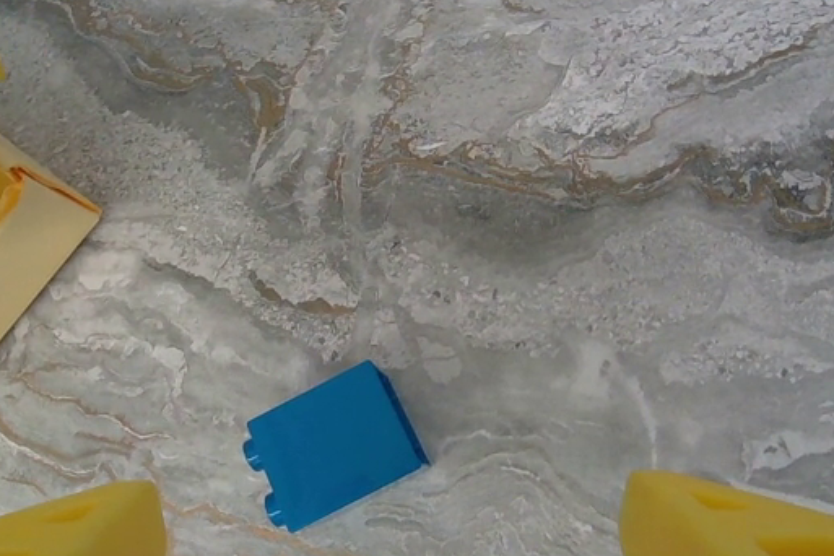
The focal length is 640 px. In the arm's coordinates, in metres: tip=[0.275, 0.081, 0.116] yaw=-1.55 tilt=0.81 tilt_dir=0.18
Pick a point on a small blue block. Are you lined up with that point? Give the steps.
Small blue block: at (337, 444)
Where the gripper would land if lowered vertically: (449, 502)
Error right in the image ~ -0.026 m
Error up in the image ~ 0.015 m
Image right, in the arm's axes = (cos(yaw), sin(yaw)) = (cos(-1.55), sin(-1.55)) = (0.021, -1.000)
Image up, in the arm's axes = (-sin(yaw), cos(yaw)) = (1.000, 0.021)
Move = error right * image right + error up * image up = -0.026 * (0.021, -1.000) + 0.015 * (1.000, 0.021) = (0.014, 0.026) m
New position = tip + move = (0.275, 0.081) + (0.014, 0.026) = (0.289, 0.107) m
Length of the move = sqrt(0.014**2 + 0.026**2) = 0.030 m
Lined up (within 0.02 m)? 0.030 >= 0.02, so no
